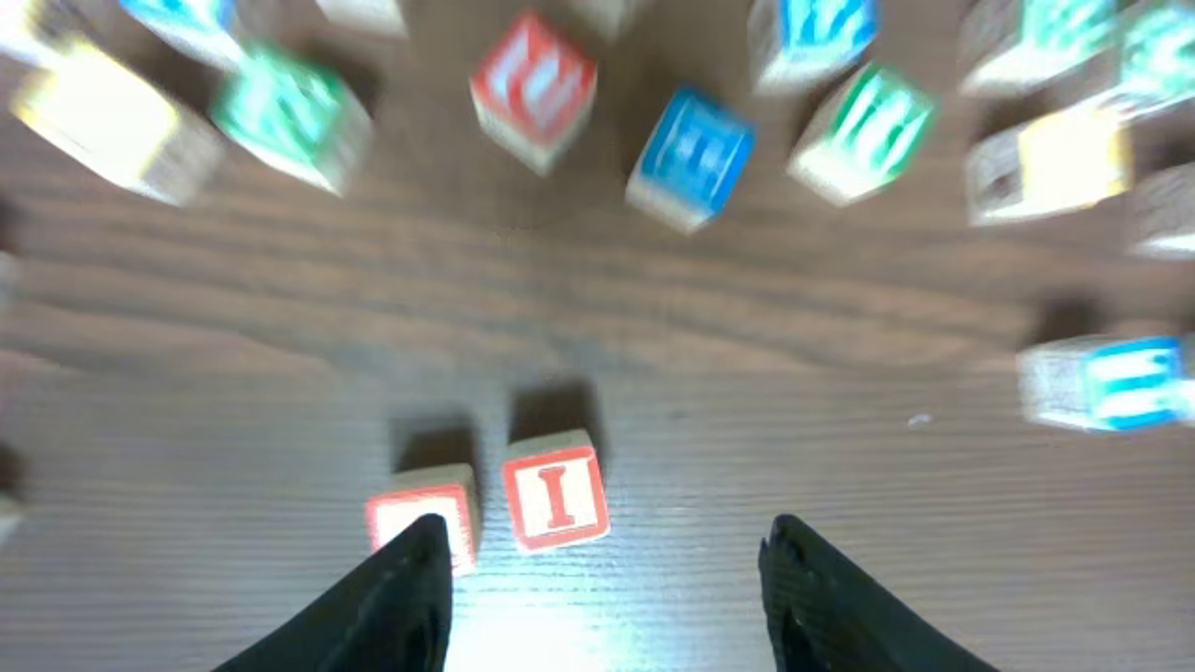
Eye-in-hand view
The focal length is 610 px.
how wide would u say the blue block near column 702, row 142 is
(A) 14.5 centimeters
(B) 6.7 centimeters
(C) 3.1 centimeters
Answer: C
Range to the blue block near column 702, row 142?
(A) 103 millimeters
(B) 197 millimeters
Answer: B
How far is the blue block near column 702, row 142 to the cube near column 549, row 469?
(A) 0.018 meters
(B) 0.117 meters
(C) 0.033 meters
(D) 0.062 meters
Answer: B
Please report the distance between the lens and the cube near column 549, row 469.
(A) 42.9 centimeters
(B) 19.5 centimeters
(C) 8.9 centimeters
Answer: B
